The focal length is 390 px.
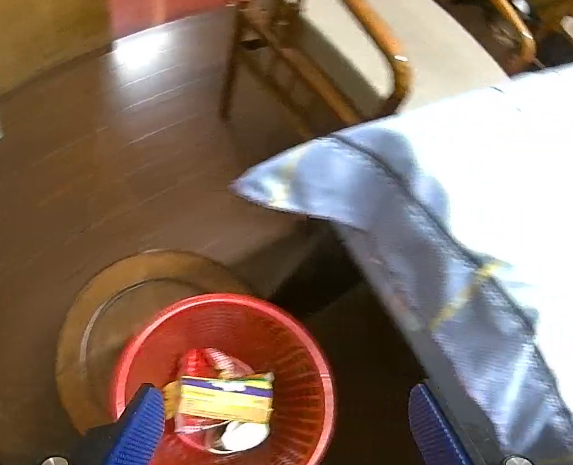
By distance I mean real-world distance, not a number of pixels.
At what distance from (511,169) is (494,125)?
0.041 meters

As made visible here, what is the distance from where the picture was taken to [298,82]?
0.763 m

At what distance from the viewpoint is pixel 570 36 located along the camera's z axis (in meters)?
1.356

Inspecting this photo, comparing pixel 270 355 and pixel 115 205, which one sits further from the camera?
pixel 115 205

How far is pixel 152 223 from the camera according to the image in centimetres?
99.0

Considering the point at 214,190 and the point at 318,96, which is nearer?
the point at 318,96

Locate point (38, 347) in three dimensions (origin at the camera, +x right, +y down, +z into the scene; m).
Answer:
(-0.608, 0.260, 0.785)

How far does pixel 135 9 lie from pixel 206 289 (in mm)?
1575

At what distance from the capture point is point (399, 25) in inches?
29.90

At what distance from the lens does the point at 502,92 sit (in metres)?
0.294

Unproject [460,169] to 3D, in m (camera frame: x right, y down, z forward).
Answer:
(0.112, -0.044, 0.234)

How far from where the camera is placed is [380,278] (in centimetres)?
30.7

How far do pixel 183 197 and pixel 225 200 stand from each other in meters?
0.115

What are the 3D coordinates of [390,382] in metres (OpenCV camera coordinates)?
(0.275, 0.387, 0.945)

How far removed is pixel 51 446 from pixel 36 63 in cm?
132.3

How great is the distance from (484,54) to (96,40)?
137.2 centimetres

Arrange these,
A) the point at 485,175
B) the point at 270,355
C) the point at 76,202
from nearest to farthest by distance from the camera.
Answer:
the point at 485,175 < the point at 270,355 < the point at 76,202

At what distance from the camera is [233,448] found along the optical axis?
0.381 metres

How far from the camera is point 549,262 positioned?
22.8cm

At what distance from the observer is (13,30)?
0.995 m

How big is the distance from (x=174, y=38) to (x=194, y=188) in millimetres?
730

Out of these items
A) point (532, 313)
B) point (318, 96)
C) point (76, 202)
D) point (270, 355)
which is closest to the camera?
point (532, 313)

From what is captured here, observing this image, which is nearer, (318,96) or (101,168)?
(318,96)
